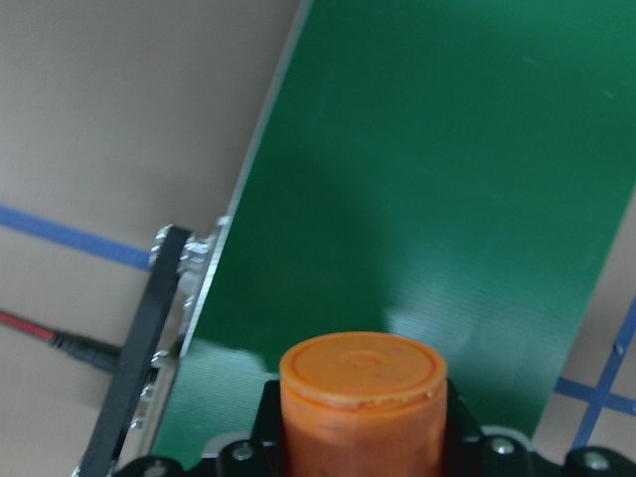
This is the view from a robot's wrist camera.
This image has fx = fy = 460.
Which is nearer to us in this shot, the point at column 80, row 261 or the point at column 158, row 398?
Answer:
point at column 158, row 398
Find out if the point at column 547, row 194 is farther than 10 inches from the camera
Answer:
Nope
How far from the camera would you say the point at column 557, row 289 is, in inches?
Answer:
7.5
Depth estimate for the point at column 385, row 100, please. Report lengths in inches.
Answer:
7.0
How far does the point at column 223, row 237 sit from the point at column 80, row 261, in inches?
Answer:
4.3
